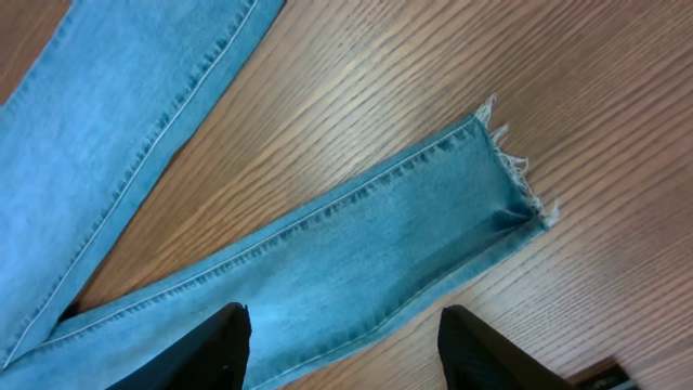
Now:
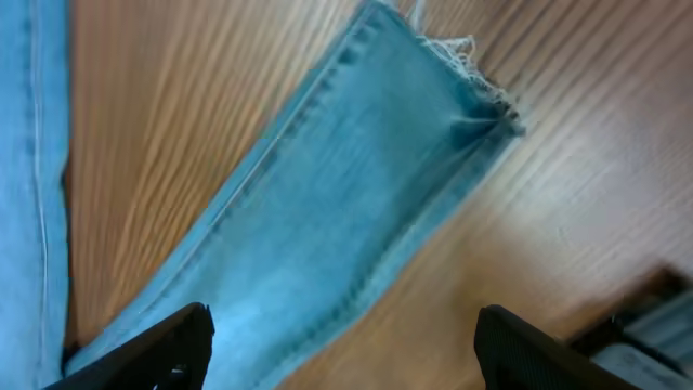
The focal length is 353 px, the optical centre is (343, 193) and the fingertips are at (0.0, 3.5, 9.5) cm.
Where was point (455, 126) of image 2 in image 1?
[497, 213]
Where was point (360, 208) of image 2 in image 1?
[408, 252]
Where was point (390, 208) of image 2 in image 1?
[432, 258]
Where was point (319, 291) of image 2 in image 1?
[344, 313]
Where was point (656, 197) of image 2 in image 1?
[619, 303]
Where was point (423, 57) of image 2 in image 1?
[493, 162]
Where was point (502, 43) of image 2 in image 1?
[544, 167]
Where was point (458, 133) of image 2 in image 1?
[498, 219]
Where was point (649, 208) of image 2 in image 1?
[613, 310]
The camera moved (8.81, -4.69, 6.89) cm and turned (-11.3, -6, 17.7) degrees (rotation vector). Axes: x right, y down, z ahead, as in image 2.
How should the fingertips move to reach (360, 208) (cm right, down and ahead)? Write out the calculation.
Same point in image 1: (408, 252)
Lens distortion: small
Corrected for the turn = (408, 252) rotated by (11.3, 6, -17.7) degrees = (451, 155)
Shift in x = 451 - 360 = 91 px
Pixels from centre = 451 - 343 = 108 px
Depth = (focal length * move right - pixels from centre * move ahead) / shift = (353 * 8.81 - 108 * 6.89) / 91 = (3109.93 - 744.12) / 91 = 2365.81 / 91 = 26.0 cm
Right of the camera = (x - centre x) * depth / focal length = (360 - 343) * 26.0 / 353 = 1.3 cm
Down from the camera = (y - centre y) * depth / focal length = (208 - 193) * 26.0 / 353 = 1.1 cm
From the fingertips = (right, down, depth) - fingertips = (1.3, 1.1, 26.0) - (0.0, 3.5, 9.5) = (1.3, -2.4, 16.5) cm
If I closed now, would that point be between the fingertips? no
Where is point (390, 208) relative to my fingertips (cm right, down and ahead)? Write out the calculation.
Same point in image 1: (432, 258)
Lens distortion: small
Corrected for the turn = (432, 258) rotated by (11.3, 6, -17.7) degrees = (476, 153)
Shift in x = 476 - 390 = 86 px
Pixels from centre = 476 - 343 = 133 px
Depth = (focal length * move right - pixels from centre * move ahead) / shift = (353 * 8.81 - 133 * 6.89) / 86 = (3109.93 - 916.37) / 86 = 2193.56 / 86 = 25.5 cm
Right of the camera = (x - centre x) * depth / focal length = (390 - 343) * 25.5 / 353 = 3.4 cm
Down from the camera = (y - centre y) * depth / focal length = (208 - 193) * 25.5 / 353 = 1.1 cm
From the fingertips = (right, down, depth) - fingertips = (3.4, 1.1, 25.5) - (0.0, 3.5, 9.5) = (3.4, -2.4, 16.0) cm
If I closed now, would that point be between the fingertips? no
